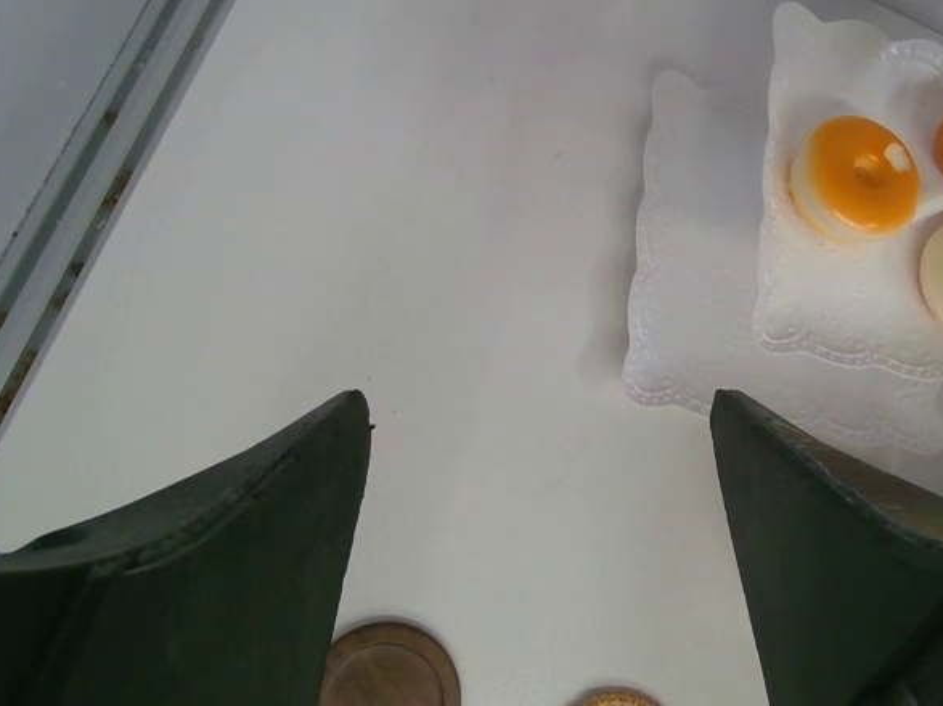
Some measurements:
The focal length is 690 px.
(1) I need to line up with the orange doughnut at (853, 169). How far sideways?
A. 6.2 inches to the left B. 6.2 inches to the right
Solution: B
(2) would 10 inches of forward travel leave the gripper short of the orange doughnut at (853, 169)
A. Yes B. No
Solution: B
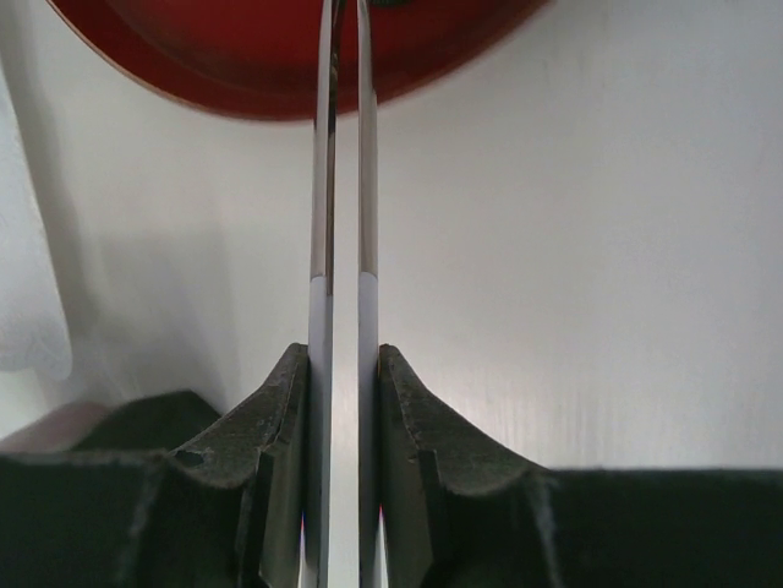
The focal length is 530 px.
(3) I need to line up with the dark red tray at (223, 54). How far sideways?
A. 2.3 inches to the left B. 2.3 inches to the right
Solution: A
(4) would 3 inches of forward travel leave the gripper short of the dark red tray
A. No B. Yes
Solution: B
